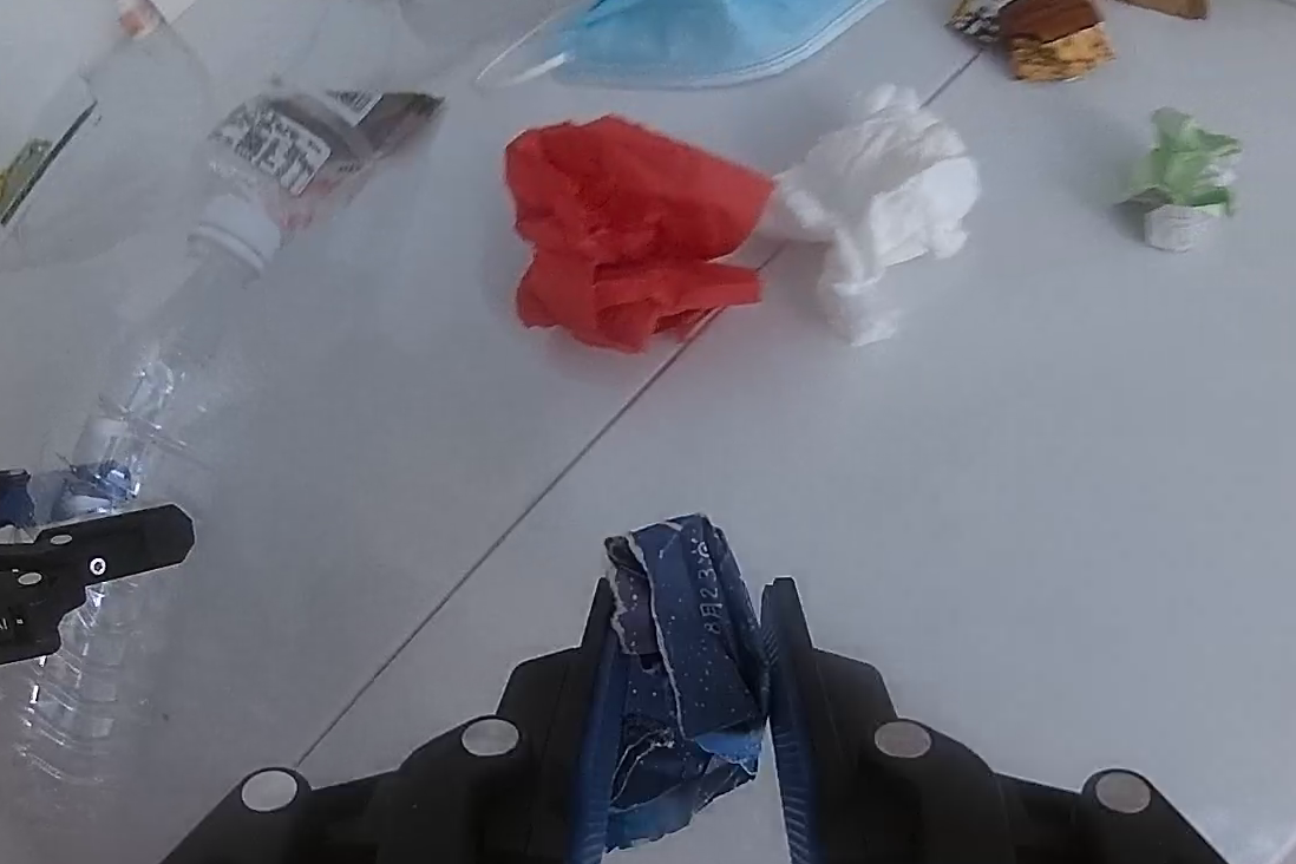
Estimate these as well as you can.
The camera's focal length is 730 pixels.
With the gripper opened to 0.1 m, will the red paper near [626, 216] fit between the fingers?
Yes.
If you stretched a string from the white tissue near [888, 189] straight to the red paper near [626, 216], how long would it be, in m?
0.074 m.
Quick one: depth of the white tissue near [888, 189], in m?
0.188 m.
